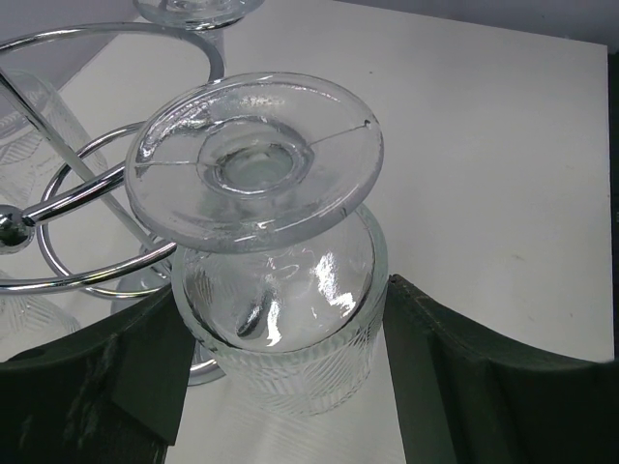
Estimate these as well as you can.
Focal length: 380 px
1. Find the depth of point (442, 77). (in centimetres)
50.9 cm
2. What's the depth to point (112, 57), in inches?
22.2 in
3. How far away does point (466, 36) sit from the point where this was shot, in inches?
21.8 in
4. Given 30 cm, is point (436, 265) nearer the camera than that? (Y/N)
N
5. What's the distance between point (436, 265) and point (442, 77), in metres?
0.286 m
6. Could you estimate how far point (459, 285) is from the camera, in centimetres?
35.7 cm
